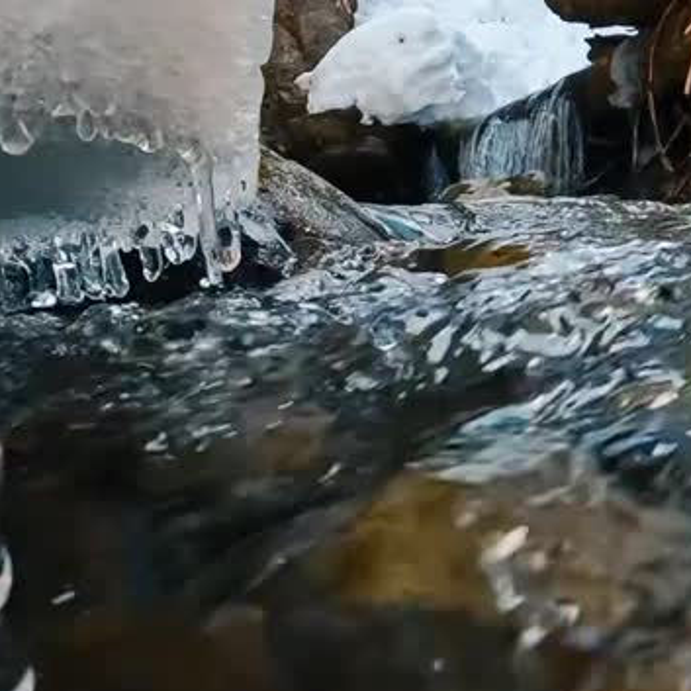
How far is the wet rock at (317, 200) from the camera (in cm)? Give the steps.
Endpoints: (262, 145), (363, 247)
True size ≈ 31.7 cm
Size in the image = √((363 - 262)² + (247 - 145)²) = 144 px
Focal length ≈ 1520 px
Depth = focal length · true size / size in the image = 1520 · 31.7 / 144 = 334.6 cm
